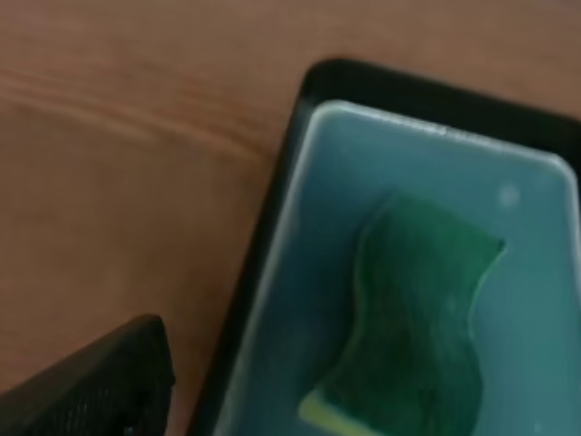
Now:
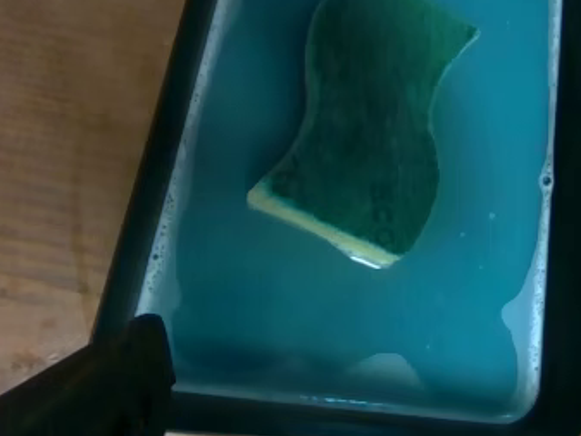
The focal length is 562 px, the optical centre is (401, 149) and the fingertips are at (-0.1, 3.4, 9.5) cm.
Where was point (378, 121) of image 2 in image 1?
[423, 329]
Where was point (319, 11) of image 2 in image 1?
[367, 231]
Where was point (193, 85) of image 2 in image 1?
[254, 300]
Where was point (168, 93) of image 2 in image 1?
[233, 307]
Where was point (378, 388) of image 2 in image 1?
out of view
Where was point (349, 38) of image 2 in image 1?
[392, 254]
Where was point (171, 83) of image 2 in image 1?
[237, 297]
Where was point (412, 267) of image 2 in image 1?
out of view
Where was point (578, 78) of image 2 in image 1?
out of view
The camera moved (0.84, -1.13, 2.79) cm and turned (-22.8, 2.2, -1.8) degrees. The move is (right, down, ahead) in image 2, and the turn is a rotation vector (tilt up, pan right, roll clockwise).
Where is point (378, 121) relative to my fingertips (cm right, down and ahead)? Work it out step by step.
In image 1: (423, 329)
Lens distortion: small
With the camera's turn undone = (423, 329) rotated by (22.8, -2.2, 1.8) degrees = (399, 100)
Shift in x = 399 - 378 = 21 px
Pixels from centre = 399 - 401 = -2 px
Depth = (focal length × move right - pixels from centre × move ahead) / shift = (562 × 0.84 - (-2) × 2.79) / 21 = (472.08 - (-5.58)) / 21 = 477.66 / 21 = 22.7 cm
Right of the camera = (x - centre x) × depth / focal length = (378 - 401) × 22.7 / 562 = -0.9 cm
Down from the camera = (y - centre y) × depth / focal length = (121 - 149) × 22.7 / 562 = -1.1 cm
Offset = (right, down, depth) - fingertips = (-0.9, -1.1, 22.7) - (-0.1, 3.4, 9.5) = (-0.8, -4.5, 13.2) cm
Between the fingers? no
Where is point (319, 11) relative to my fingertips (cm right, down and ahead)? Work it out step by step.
In image 1: (367, 231)
Lens distortion: small
With the camera's turn undone = (367, 231) rotated by (22.8, -2.2, 1.8) degrees = (345, 2)
Shift in x = 345 - 319 = 26 px
Pixels from centre = 345 - 401 = -56 px
Depth = (focal length × move right - pixels from centre × move ahead) / shift = (562 × 0.84 - (-56) × 2.79) / 26 = (472.08 - (-156.24)) / 26 = 628.32 / 26 = 24.2 cm
Right of the camera = (x - centre x) × depth / focal length = (319 - 401) × 24.2 / 562 = -3.5 cm
Down from the camera = (y - centre y) × depth / focal length = (11 - 149) × 24.2 / 562 = -5.9 cm
Offset = (right, down, depth) - fingertips = (-3.5, -5.9, 24.2) - (-0.1, 3.4, 9.5) = (-3.4, -9.3, 14.7) cm
Between the fingers? no
